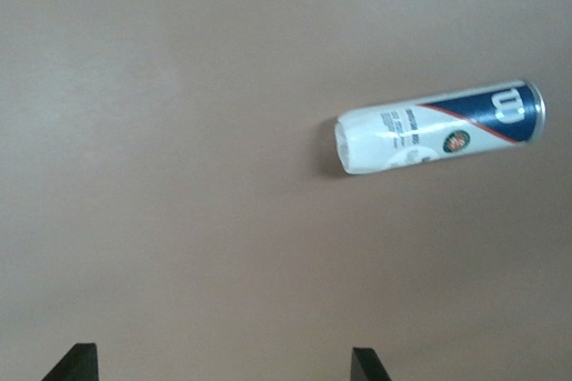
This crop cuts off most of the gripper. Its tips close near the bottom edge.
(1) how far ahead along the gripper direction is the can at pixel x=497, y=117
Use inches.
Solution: I'd say 12.3 in.
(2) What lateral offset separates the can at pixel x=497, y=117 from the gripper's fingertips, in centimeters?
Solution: Just about 27.5 cm right.
